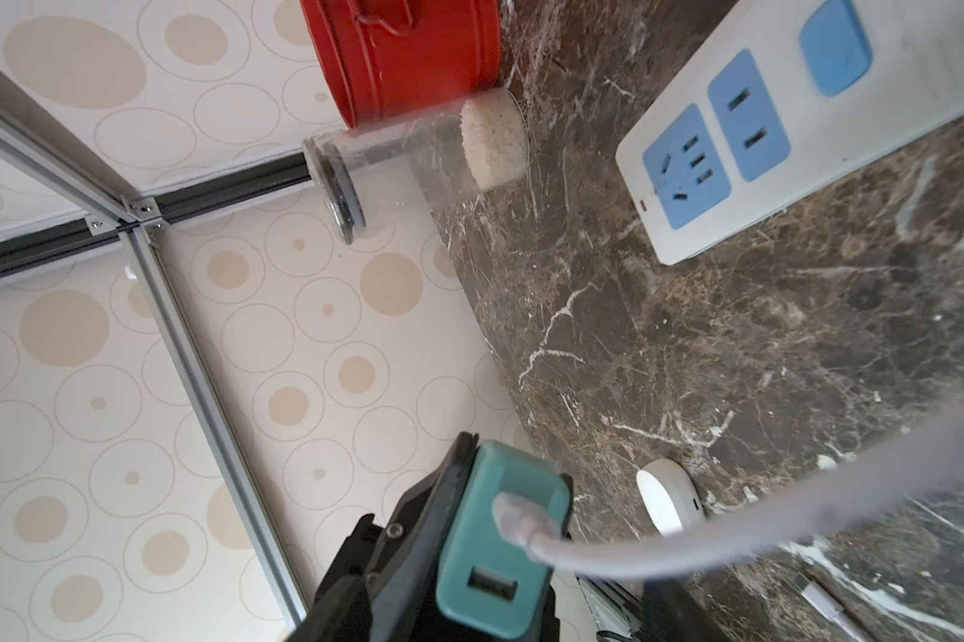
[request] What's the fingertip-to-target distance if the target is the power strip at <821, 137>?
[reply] 143mm
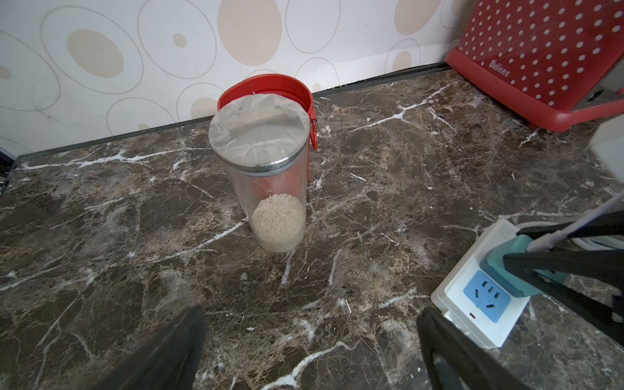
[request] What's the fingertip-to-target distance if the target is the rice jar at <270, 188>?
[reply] 89mm
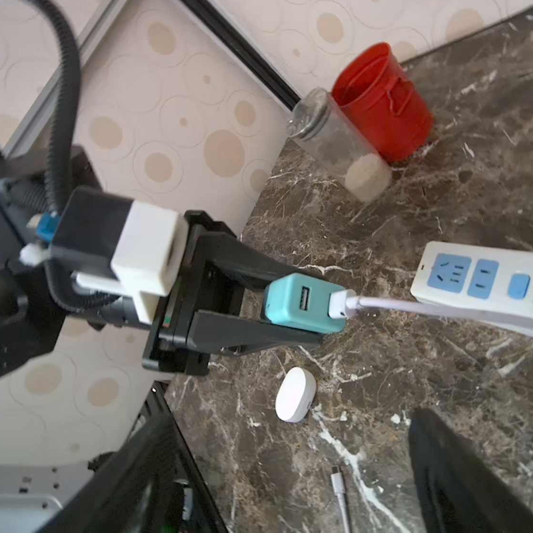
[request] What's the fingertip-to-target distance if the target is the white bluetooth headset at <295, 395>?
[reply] 312mm
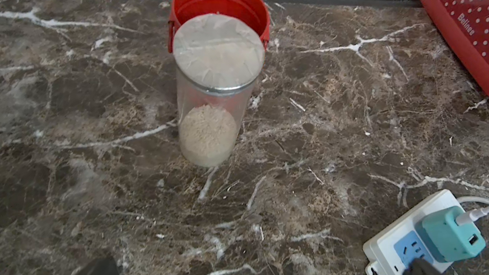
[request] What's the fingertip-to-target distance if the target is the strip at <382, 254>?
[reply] 255mm
